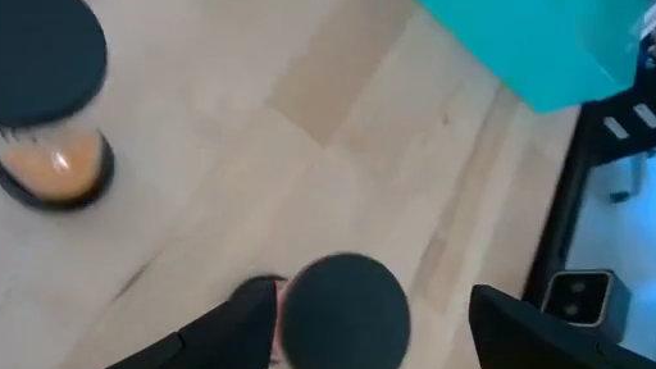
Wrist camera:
what move, relative to the hand itself, reaches the orange-sand hourglass @ (49, 167)
Reply in plain English.
Answer:
Looks like 12.4 centimetres to the left, 2.2 centimetres up and 6.7 centimetres forward.
